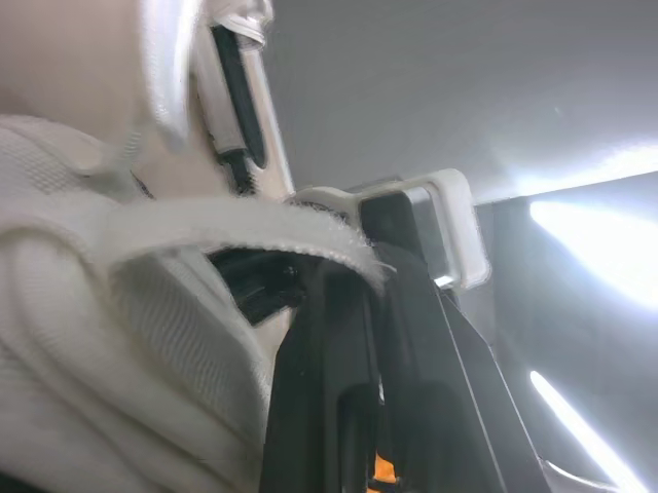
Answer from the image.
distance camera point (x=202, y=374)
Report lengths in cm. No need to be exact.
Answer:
7 cm
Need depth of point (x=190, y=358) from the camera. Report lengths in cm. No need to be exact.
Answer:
7 cm
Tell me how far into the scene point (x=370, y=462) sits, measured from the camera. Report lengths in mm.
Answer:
61 mm
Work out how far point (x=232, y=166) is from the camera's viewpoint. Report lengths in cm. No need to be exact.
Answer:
32 cm
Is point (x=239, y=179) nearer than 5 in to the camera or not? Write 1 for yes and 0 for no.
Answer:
0
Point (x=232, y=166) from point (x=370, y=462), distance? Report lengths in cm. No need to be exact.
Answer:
29 cm
